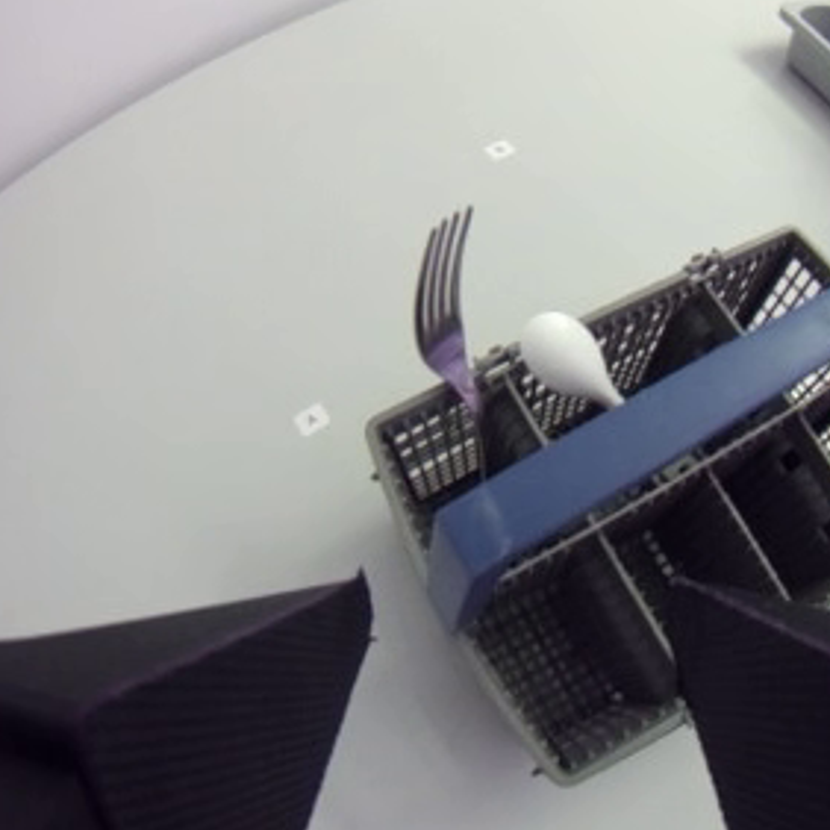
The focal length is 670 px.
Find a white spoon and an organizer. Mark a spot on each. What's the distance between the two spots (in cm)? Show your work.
White spoon: pixel (560, 351), depth ~ 24.9 cm
Organizer: pixel (796, 504), depth ~ 26.9 cm
Gap across the image ~ 12.1 cm
Depth gap = 26.9 - 24.9 = 2.0 cm
Straight-line distance = sqrt(gap across the image**2 + depth gap**2) = sqrt(12.1**2 + 2.0**2) = 12.3 cm
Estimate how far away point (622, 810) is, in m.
0.29
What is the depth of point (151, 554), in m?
0.33
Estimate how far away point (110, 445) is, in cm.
35.7
